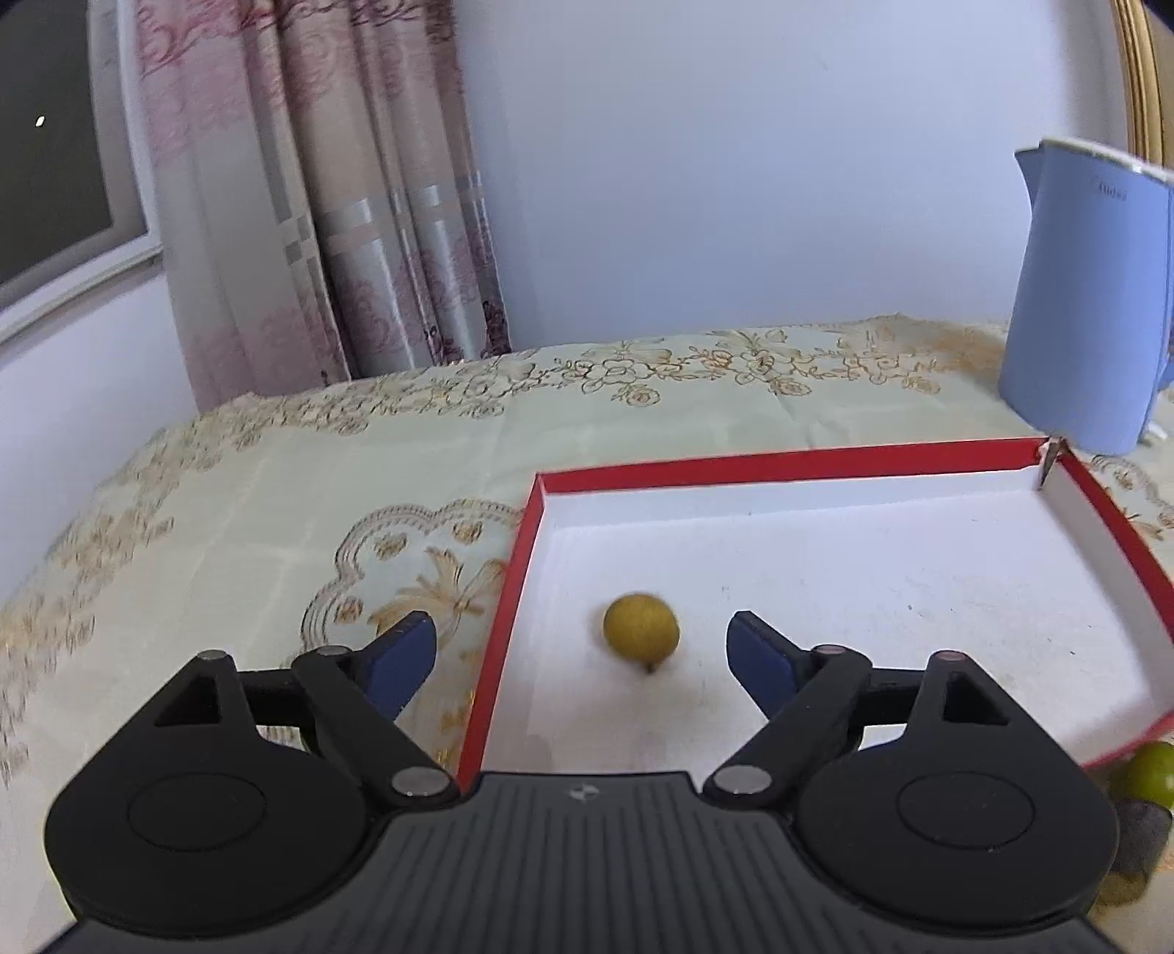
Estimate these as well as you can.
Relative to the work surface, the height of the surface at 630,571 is 0.00 m.
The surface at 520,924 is 0.14 m above the work surface.
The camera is 0.20 m above the work surface.
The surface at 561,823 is 0.14 m above the work surface.
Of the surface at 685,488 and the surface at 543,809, the surface at 685,488 is lower.
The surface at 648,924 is 0.14 m above the work surface.
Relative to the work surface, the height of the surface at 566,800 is 0.13 m.
